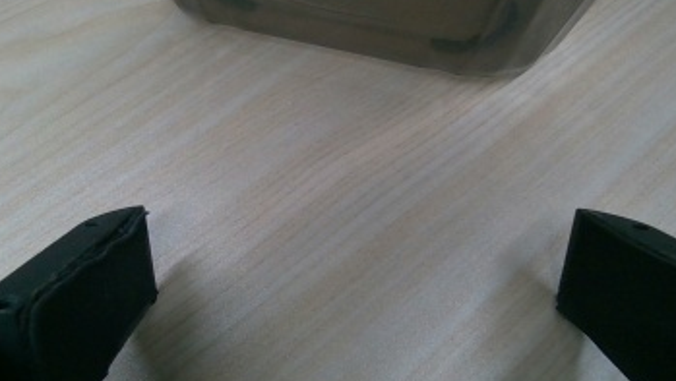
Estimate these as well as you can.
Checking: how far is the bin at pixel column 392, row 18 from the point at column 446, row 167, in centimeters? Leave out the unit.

6

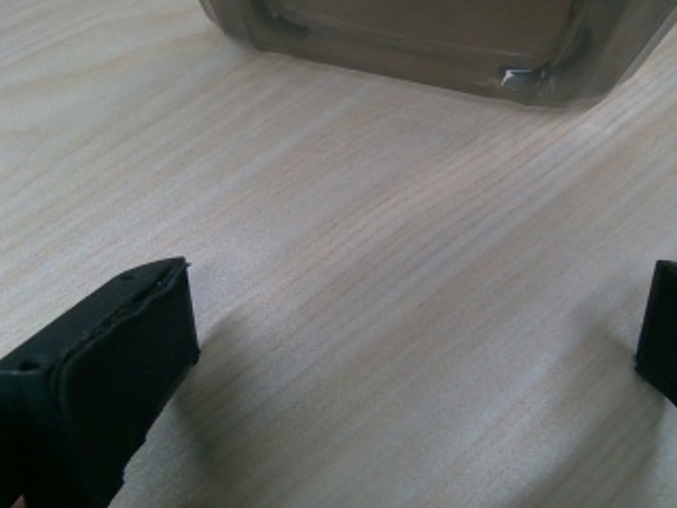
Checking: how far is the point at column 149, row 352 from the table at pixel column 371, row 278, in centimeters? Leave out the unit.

5

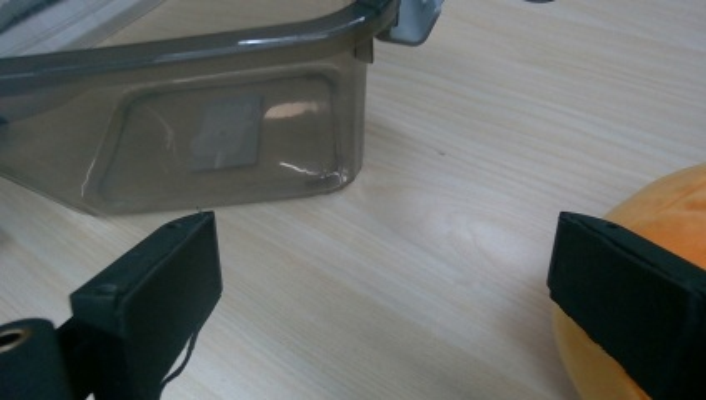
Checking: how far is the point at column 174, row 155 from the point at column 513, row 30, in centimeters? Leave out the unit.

29

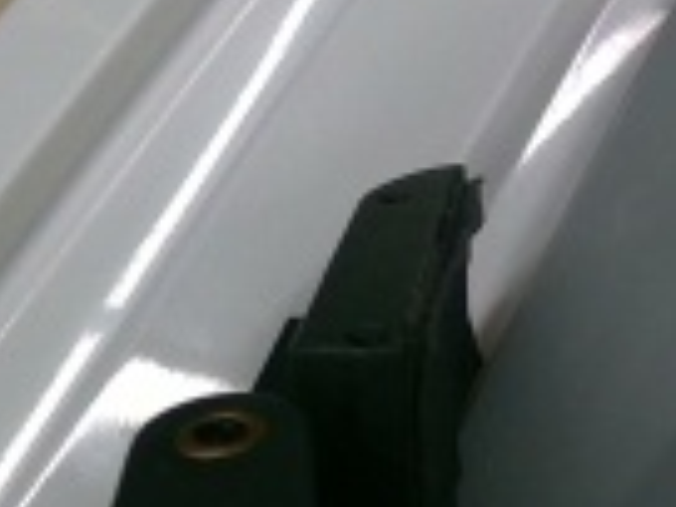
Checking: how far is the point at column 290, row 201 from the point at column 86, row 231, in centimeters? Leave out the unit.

3

